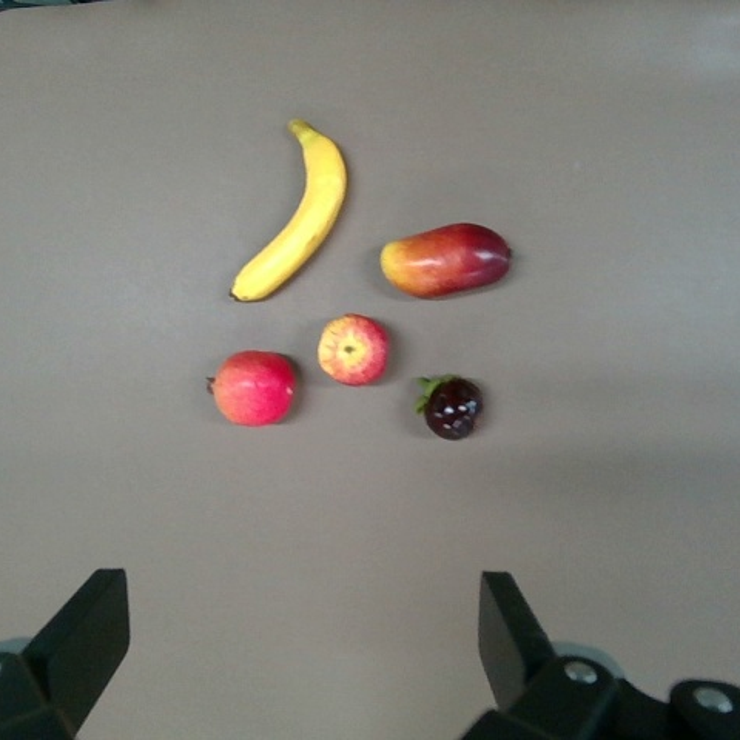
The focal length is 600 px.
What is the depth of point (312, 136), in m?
0.590
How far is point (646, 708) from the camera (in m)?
0.102
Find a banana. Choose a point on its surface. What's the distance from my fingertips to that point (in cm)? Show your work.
Where the fingertips would meet: at (303, 602), depth ≈ 16.4 cm
Banana: at (299, 216), depth ≈ 58.7 cm
Ahead = object depth - fingertip depth = 58.7 - 16.4 = 42.3 cm
Right of the fingertips ≈ -3.0 cm
Down from the fingertips ≈ -21.9 cm
Straight-line distance = √(ahead² + right² + down²) = √(42.3² + (-3.0)² + (-21.9)²) = 47.7 cm
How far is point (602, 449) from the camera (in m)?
0.605
